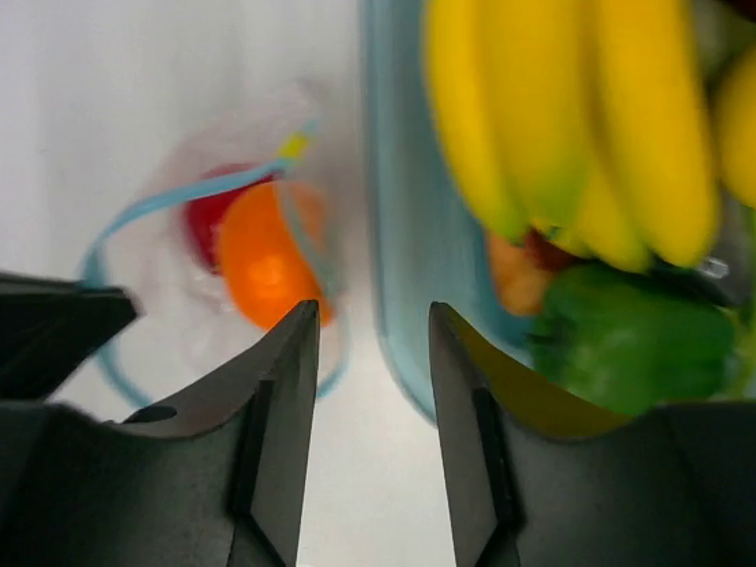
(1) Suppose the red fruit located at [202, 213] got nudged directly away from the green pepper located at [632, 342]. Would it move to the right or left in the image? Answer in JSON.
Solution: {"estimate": "left"}
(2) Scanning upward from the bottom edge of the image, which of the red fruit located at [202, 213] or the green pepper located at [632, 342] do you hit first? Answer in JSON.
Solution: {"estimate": "the green pepper"}
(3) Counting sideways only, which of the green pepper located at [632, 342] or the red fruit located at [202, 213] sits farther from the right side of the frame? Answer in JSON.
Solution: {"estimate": "the red fruit"}
